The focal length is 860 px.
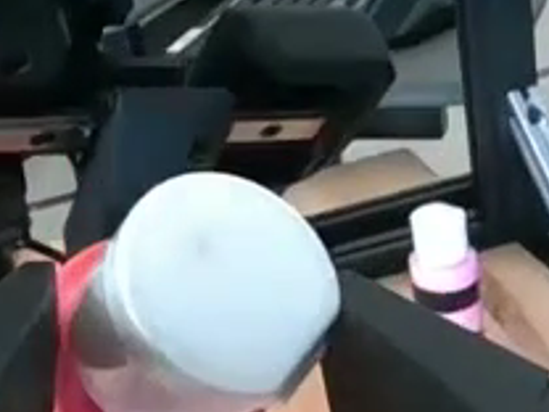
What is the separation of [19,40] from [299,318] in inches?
4.34

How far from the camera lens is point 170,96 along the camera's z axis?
17.8cm

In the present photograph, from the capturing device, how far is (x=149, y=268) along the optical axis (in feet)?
0.301

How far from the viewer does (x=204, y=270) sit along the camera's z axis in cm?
9.3

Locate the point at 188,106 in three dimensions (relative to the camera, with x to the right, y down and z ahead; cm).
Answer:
(-1.9, -2.1, 18.1)

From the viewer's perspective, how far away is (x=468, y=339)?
90mm

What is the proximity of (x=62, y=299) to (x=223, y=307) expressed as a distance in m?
0.024

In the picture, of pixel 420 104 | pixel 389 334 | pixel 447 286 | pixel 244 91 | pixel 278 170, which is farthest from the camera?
pixel 420 104

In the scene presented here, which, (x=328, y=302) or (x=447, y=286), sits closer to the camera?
(x=328, y=302)

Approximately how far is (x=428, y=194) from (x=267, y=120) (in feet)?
1.453

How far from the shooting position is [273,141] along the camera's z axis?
22.4 cm

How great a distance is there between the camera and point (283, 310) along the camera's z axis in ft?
0.311

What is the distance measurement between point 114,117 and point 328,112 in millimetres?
61

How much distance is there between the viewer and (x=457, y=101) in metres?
0.701

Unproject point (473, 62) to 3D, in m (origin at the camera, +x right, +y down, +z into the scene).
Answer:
(0.119, -0.090, 0.553)

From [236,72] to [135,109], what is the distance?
3.3 centimetres

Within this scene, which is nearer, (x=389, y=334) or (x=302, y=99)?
(x=389, y=334)

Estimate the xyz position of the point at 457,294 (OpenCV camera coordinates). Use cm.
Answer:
(9.0, 4.4, 46.1)

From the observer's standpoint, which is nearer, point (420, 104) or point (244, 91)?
point (244, 91)

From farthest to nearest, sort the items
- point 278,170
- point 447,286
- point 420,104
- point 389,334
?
1. point 420,104
2. point 447,286
3. point 278,170
4. point 389,334

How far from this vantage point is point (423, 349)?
86mm

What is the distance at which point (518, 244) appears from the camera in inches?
24.05

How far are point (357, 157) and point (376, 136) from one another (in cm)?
4.0
